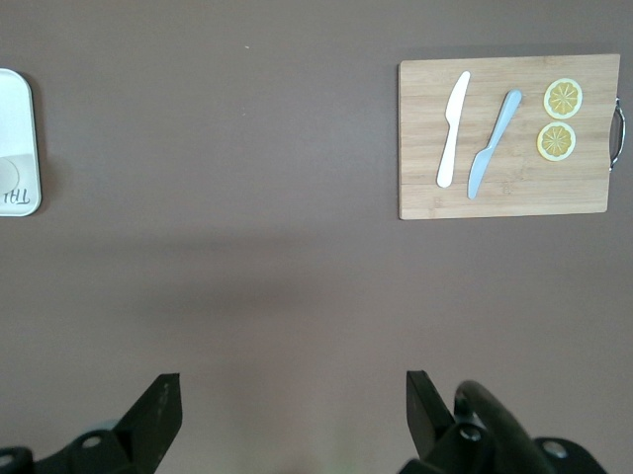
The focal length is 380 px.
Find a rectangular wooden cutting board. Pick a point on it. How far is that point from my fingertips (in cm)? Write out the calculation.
Where the fingertips would meet: at (293, 377), depth ≈ 16.4 cm
Rectangular wooden cutting board: at (521, 185), depth ≈ 59.8 cm
Ahead = object depth - fingertip depth = 59.8 - 16.4 = 43.4 cm
Right of the fingertips ≈ 33.0 cm
Down from the fingertips ≈ -14.4 cm
Straight-line distance = √(ahead² + right² + down²) = √(43.4² + 33.0² + (-14.4)²) = 56.4 cm
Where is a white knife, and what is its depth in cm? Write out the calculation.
Pixel: (456, 101)
Edges: (441, 187), (461, 74)
Size in pixels = √((461 - 441)² + (187 - 74)²) = 115 px
Real size ≈ 17.1 cm
Distance from the camera = focal length × real size / size in pixels = 380 × 17.1 / 115 = 56.5 cm
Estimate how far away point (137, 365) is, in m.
0.648
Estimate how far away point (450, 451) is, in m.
0.098
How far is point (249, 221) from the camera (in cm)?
61.4
